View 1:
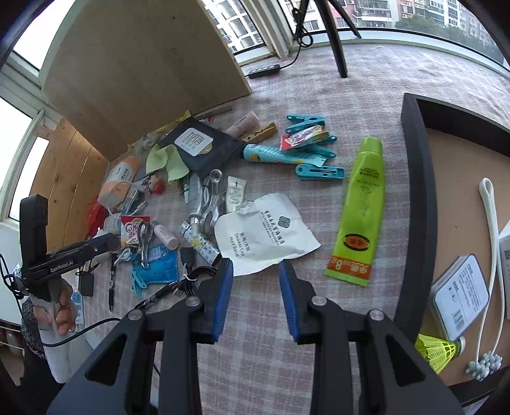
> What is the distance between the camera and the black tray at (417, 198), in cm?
About 14.1 centimetres.
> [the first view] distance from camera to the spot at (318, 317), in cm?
About 6.9 centimetres.
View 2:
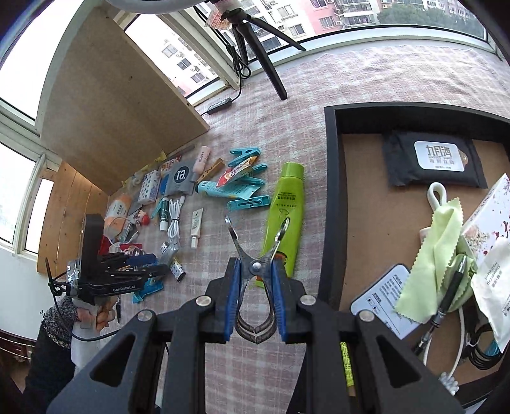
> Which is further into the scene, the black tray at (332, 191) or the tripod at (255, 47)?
The tripod.
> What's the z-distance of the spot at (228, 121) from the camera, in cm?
About 36.0 centimetres.
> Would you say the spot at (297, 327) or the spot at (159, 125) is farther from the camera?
The spot at (159, 125).
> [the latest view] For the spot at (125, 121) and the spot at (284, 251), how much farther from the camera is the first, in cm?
About 13.0 centimetres.
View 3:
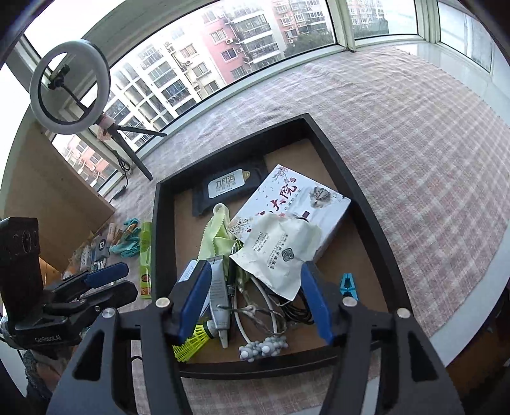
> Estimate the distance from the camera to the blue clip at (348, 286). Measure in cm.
About 20.1 centimetres.
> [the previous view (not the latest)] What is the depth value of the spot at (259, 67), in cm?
About 35.9 centimetres.
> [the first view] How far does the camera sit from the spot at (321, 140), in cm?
About 20.1 centimetres.
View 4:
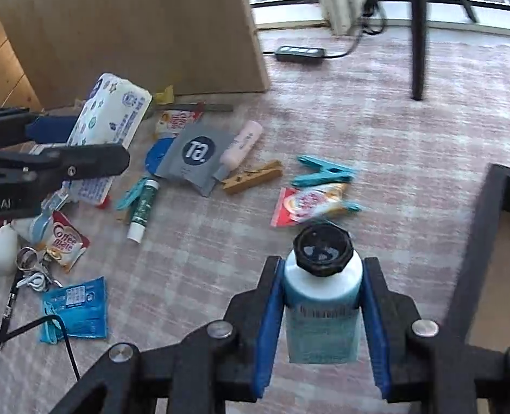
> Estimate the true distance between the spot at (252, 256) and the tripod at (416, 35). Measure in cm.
About 25.6 centimetres.
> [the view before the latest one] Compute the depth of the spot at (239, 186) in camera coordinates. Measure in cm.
About 31.9 centimetres.
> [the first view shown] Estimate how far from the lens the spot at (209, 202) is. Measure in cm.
About 24.5 centimetres.
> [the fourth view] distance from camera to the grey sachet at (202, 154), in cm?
About 35.0 centimetres.
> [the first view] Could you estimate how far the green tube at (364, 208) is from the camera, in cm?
About 17.5 centimetres.
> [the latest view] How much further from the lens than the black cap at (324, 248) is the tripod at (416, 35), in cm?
About 15.1 centimetres.
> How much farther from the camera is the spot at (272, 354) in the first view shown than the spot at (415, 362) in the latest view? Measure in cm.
11.0 centimetres.
